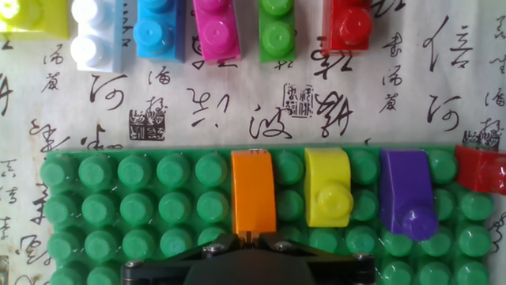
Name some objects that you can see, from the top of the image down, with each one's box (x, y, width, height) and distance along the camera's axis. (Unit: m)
- yellow toy block: [0, 0, 69, 40], 0.270 m
- red toy block: [322, 0, 51, 56], 0.268 m
- pink toy block: [193, 0, 48, 64], 0.266 m
- green toy block: [258, 0, 38, 63], 0.295 m
- blue toy block: [134, 0, 52, 63], 0.265 m
- white toy block: [70, 0, 53, 73], 0.286 m
- red toy block: [455, 146, 51, 50], 0.276 m
- green building baseplate: [40, 146, 453, 139], 0.291 m
- yellow toy block: [304, 148, 49, 79], 0.259 m
- purple toy block: [380, 149, 59, 92], 0.280 m

